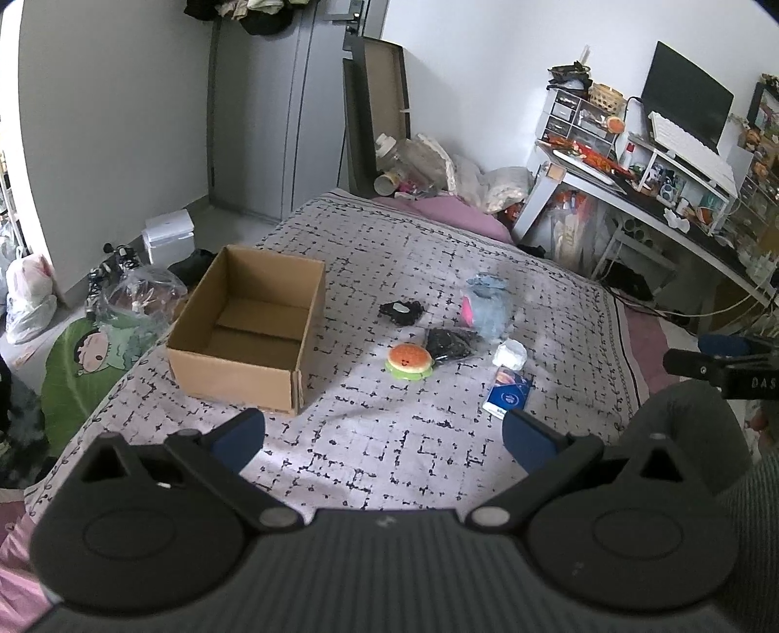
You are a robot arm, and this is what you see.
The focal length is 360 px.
Prompt: Determine the vector, in cm, from the camera's origin to the burger plush, with components along x right, y up, z backward.
Response: (3.2, -4.9, -47.9)

